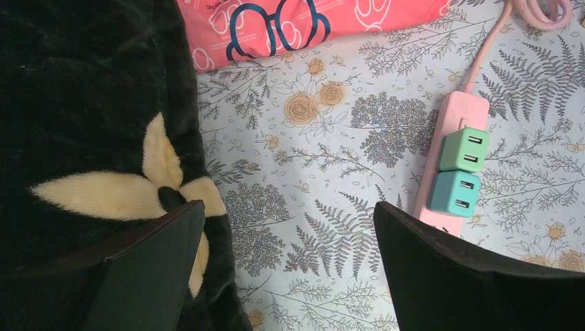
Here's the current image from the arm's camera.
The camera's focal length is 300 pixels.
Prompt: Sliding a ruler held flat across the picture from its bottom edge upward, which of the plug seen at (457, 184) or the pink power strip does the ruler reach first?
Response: the plug

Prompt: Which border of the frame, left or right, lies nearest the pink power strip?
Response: right

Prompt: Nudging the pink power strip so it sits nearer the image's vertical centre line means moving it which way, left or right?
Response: left

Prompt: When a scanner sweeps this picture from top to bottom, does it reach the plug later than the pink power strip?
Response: yes

